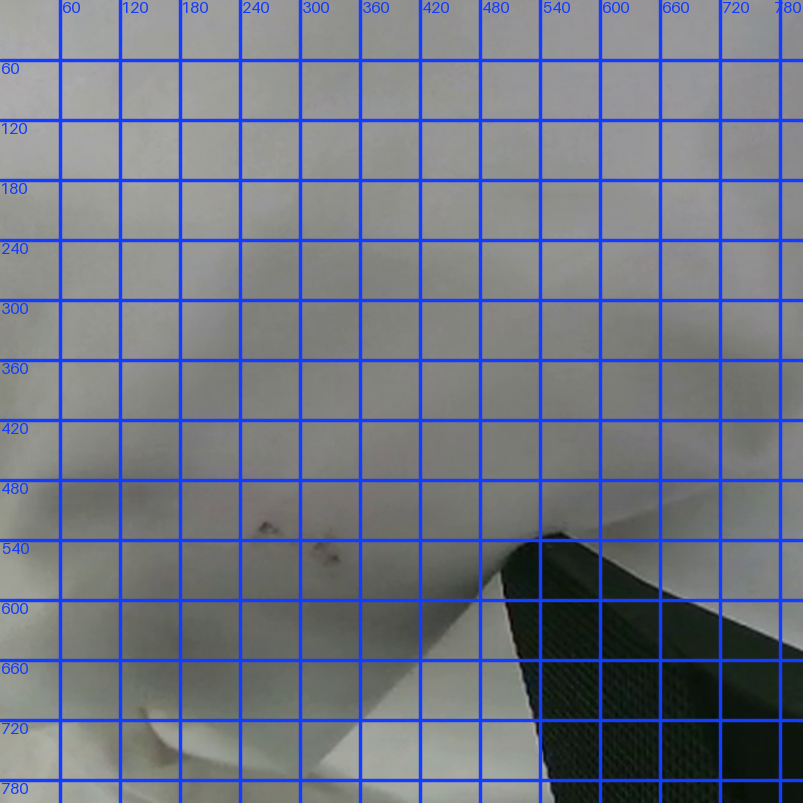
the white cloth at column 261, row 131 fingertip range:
6.7 cm
